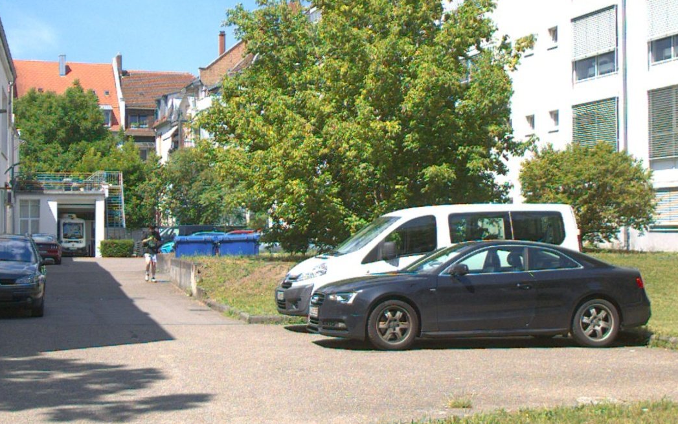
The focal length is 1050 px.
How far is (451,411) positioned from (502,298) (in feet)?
17.2

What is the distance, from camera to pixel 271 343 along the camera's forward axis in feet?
48.0

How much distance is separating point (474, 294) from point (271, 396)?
4.91m

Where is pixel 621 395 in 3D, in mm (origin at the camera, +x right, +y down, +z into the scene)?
(2498, 1546, 9592)

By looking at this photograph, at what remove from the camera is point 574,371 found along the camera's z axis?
11400 millimetres

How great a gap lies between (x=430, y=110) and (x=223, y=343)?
34.8 feet

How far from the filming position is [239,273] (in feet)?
82.0

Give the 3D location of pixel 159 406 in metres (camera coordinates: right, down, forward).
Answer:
(-1.49, 1.54, 8.66)

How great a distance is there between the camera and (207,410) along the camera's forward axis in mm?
8553

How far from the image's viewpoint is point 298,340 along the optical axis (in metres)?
15.2

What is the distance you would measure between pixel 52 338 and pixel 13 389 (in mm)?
5240

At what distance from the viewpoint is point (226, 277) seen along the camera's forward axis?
24936 mm

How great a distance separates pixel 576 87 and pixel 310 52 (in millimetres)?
16046

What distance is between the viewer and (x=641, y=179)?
31.2 meters

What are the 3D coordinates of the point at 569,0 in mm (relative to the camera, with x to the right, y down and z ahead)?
(8582, -7540, 39961)

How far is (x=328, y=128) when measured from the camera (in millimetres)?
24128

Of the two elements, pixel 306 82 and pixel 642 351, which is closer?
pixel 642 351

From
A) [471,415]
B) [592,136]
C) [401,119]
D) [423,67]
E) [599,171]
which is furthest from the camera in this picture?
[592,136]

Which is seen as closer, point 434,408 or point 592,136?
point 434,408

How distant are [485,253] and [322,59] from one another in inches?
673

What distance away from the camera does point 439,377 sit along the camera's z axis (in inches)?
423

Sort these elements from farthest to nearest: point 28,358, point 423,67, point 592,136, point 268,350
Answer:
point 592,136
point 423,67
point 268,350
point 28,358

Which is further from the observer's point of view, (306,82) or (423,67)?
(306,82)
